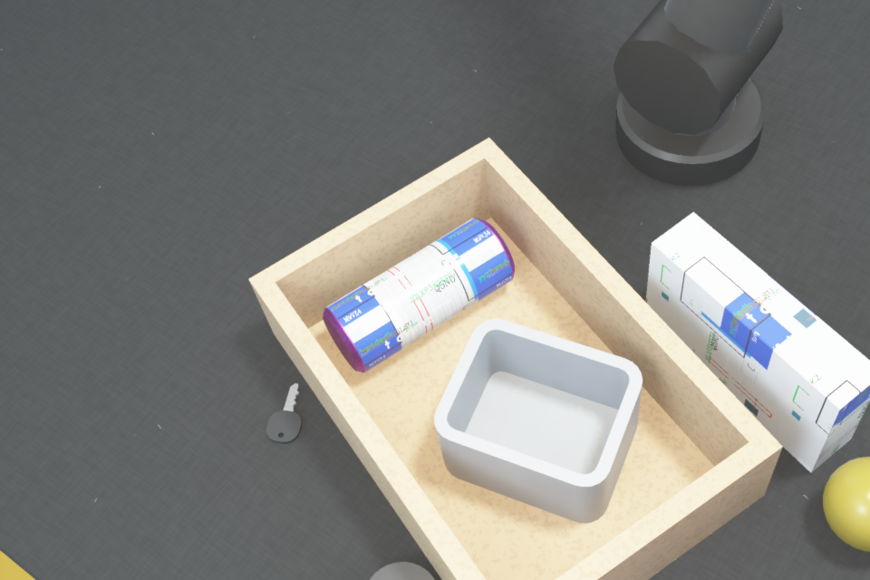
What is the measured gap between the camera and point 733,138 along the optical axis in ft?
2.679

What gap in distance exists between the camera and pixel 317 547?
717 millimetres

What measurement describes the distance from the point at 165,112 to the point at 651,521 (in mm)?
554

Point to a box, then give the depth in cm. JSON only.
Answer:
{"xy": [758, 341], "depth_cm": 66.2}

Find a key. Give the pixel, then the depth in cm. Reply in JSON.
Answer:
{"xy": [285, 420], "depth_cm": 76.6}

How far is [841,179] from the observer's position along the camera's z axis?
0.828 metres

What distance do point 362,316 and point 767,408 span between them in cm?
27.2

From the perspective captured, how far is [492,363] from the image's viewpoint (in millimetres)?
753

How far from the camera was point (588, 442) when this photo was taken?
72.9 cm

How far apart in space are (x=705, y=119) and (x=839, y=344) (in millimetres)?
200

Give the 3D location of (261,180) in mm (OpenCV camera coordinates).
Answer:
(-141, -89, 890)

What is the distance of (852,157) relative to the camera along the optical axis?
83.8 cm

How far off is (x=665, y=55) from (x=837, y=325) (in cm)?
22.2

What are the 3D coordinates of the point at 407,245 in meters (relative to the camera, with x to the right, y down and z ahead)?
(-0.020, -0.033, 0.802)

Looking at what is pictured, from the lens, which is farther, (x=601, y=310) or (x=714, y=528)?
(x=601, y=310)

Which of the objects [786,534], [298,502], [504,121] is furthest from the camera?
[504,121]

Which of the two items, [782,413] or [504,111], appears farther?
[504,111]

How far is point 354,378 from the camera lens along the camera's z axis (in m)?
0.778

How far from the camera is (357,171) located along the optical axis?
2.899ft
